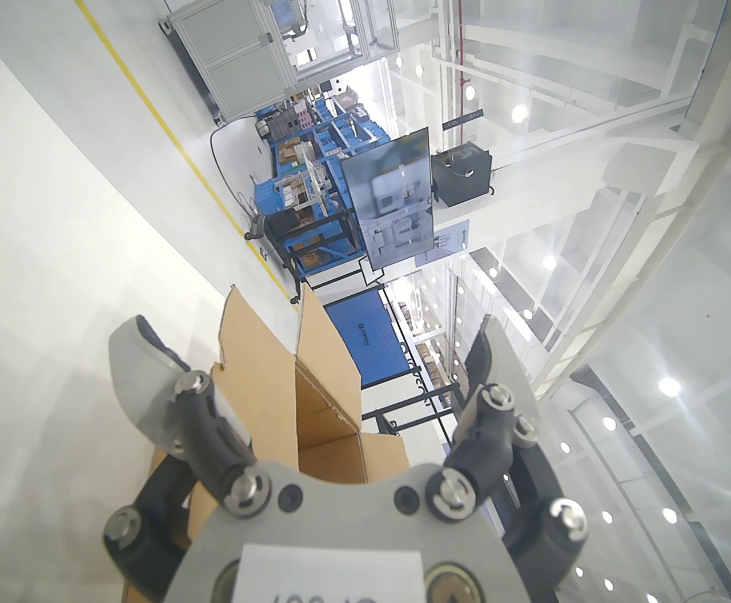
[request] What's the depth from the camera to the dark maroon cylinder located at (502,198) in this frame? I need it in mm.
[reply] Dark maroon cylinder not found
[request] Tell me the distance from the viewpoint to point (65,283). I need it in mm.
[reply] 229 millimeters
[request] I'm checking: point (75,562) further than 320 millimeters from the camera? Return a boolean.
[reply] False
